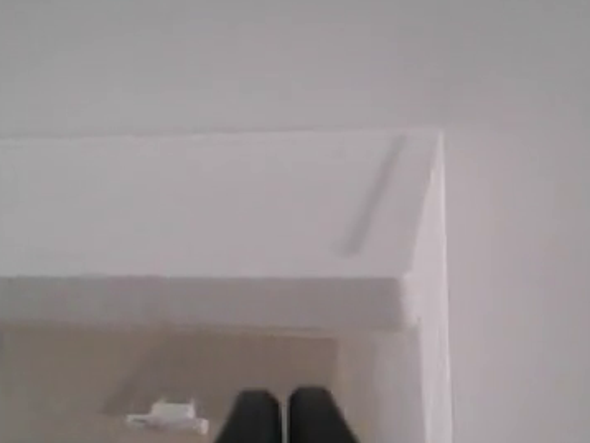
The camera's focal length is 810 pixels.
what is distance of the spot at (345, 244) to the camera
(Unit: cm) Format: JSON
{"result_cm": 29.5}
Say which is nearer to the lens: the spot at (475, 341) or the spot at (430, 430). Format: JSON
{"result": "spot at (430, 430)"}
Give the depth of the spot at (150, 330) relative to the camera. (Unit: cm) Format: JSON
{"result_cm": 28.0}
